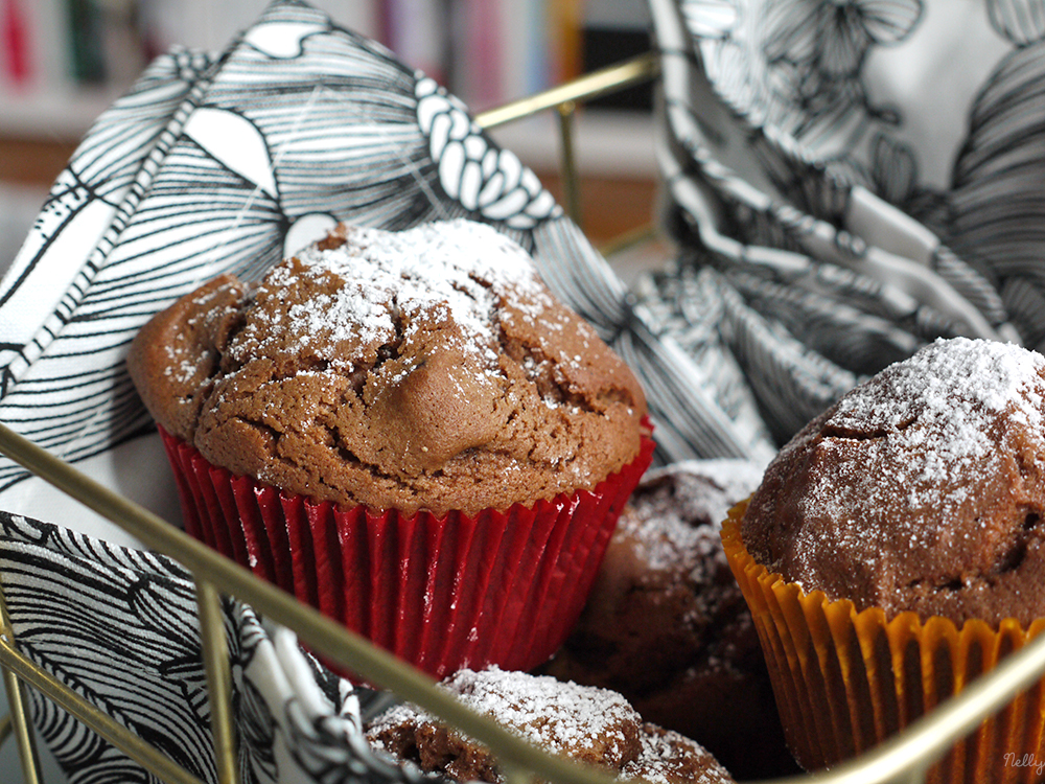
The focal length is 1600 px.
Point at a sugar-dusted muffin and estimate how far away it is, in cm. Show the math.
Position in the image: (403, 437)
Edges: (153, 320), (608, 533)
Size in pixels = √((608 − 153)² + (533 − 320)²) = 502 px
Actual size ≈ 7.3 cm
Distance = focal length × actual size / size in pixels = 1600 × 7.3 / 502 = 23.3 cm
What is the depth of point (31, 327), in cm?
23.7
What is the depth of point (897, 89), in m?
0.306
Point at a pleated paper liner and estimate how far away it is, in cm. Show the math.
Position in the image: (416, 562)
Edges: (186, 529), (587, 588)
Size in pixels = √((587 − 186)² + (588 − 529)²) = 405 px
Actual size ≈ 5.9 cm
Distance = focal length × actual size / size in pixels = 1600 × 5.9 / 405 = 23.3 cm
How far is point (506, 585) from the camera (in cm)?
23.7
